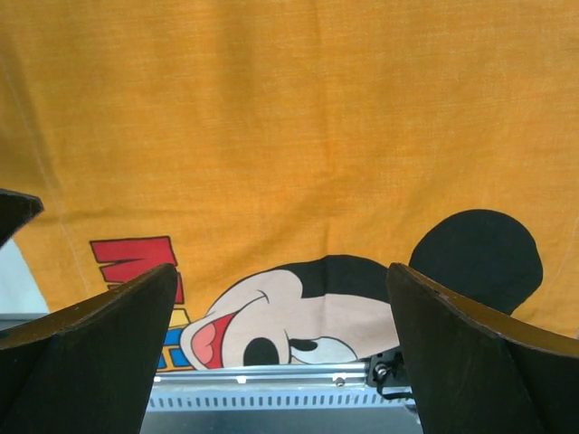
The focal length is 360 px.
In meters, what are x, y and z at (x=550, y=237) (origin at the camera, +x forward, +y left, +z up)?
(0.339, -0.253, -0.017)

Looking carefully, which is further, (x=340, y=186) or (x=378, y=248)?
(x=378, y=248)

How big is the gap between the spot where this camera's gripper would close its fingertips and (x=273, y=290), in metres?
0.212

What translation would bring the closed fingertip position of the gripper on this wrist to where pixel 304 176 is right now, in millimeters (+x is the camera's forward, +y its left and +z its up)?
(148, -16, 56)

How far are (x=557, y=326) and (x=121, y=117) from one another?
49.3 centimetres

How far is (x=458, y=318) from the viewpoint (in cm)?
8.8

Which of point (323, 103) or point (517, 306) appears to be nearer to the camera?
point (323, 103)

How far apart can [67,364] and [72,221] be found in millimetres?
275

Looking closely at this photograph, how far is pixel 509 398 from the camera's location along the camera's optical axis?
0.068m

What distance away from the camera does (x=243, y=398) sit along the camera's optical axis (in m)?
0.431

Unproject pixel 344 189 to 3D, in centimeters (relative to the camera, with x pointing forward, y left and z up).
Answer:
(30.5, -4.7, 2.6)

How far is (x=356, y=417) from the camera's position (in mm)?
457

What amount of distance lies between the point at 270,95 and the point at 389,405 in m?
0.406

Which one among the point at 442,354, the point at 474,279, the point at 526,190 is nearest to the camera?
the point at 442,354

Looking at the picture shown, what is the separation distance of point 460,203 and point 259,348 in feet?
0.840

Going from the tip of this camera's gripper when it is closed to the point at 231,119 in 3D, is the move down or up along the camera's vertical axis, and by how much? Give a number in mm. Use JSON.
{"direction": "up", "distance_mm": 97}

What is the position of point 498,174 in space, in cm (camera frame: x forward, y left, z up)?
(30.5, -18.2, 3.9)

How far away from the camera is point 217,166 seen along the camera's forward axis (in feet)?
0.948

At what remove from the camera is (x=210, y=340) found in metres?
0.384

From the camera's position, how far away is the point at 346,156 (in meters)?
0.291

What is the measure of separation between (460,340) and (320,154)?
218 mm

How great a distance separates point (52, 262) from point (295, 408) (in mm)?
325

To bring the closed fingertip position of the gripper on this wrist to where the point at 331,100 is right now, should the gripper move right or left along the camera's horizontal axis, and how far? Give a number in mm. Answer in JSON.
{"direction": "right", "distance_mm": 36}

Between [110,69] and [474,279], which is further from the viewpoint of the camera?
[474,279]

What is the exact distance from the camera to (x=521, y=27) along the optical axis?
0.251 metres

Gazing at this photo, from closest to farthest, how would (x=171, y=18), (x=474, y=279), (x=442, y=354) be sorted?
(x=442, y=354) → (x=171, y=18) → (x=474, y=279)

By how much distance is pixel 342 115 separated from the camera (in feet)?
0.898
